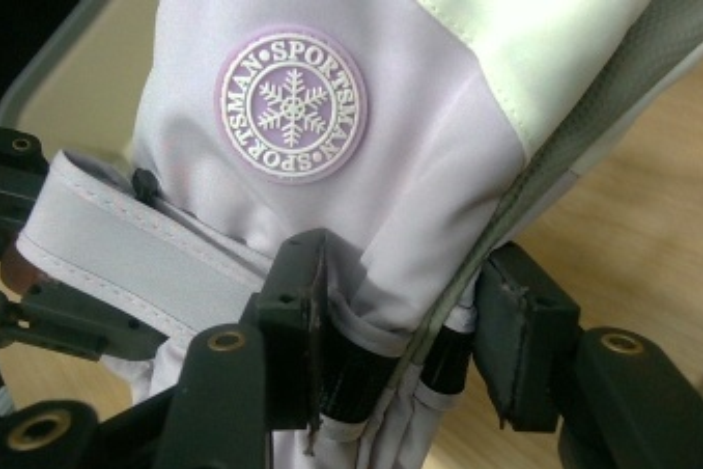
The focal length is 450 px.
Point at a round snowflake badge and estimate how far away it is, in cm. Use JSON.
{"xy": [289, 86], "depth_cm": 8.5}
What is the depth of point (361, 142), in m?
0.09
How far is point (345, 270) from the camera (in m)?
0.10
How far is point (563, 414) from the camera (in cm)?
7.4
